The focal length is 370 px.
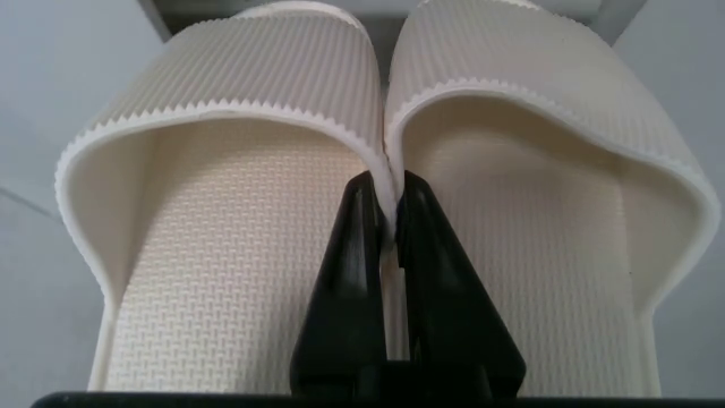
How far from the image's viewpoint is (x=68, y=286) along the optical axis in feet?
1.843

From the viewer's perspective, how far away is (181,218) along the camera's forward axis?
0.411ft

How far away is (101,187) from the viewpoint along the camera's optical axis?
0.362 feet

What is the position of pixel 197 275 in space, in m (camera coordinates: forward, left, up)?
(0.115, 0.051, -0.023)

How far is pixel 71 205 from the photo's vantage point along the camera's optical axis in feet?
0.324

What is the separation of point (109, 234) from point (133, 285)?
1.8 cm

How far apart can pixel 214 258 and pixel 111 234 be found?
0.112ft

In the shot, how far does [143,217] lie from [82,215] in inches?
0.93

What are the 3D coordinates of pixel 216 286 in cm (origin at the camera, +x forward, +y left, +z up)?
(11.1, 4.3, -2.6)

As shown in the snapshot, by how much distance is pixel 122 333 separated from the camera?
0.358ft

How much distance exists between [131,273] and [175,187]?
0.103 ft

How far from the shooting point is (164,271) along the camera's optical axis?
11.8cm

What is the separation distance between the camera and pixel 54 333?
53.4 cm

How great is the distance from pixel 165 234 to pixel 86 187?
2.8 centimetres

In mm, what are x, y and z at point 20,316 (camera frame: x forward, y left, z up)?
(545, 502, -172)

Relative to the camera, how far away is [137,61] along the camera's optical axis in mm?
206

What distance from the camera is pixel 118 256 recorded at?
119mm
